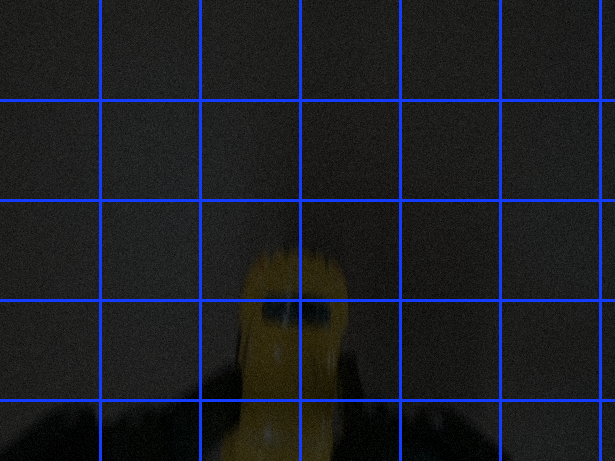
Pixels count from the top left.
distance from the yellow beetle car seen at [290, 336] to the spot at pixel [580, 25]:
47.7 cm
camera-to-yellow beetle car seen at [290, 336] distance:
14.4 cm
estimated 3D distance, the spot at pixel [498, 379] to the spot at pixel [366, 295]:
19.8 cm
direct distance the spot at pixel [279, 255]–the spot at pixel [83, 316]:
27.3 cm
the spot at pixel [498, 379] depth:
43.4 cm
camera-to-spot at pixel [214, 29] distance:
33.9 cm
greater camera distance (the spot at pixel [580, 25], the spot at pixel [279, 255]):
The spot at pixel [580, 25]
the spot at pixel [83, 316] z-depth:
34.7 cm
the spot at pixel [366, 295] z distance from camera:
39.3 cm
